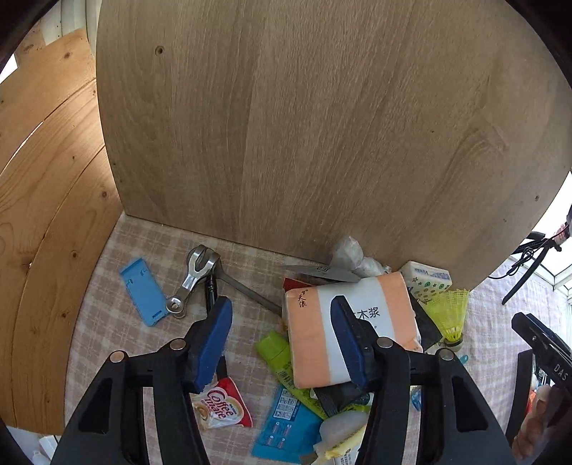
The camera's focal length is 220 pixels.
- Which is farther from the spot the photo was taken from, point <132, 361> or point <109, 179>?
= point <109, 179>
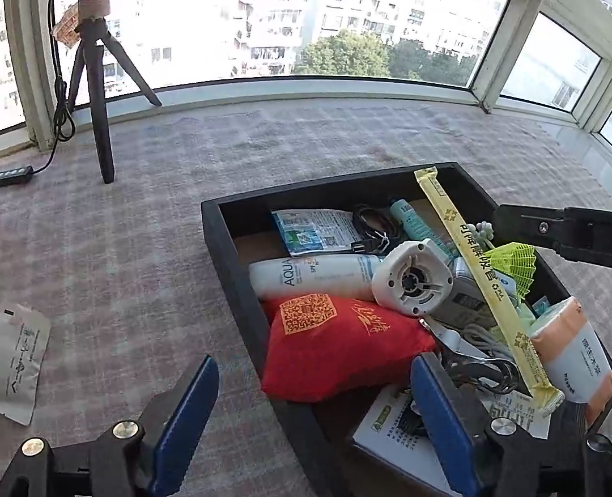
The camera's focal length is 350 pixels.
- Which is farther from the spot the photo was taken from, point <409, 103> or point <442, 433>?
= point <409, 103>
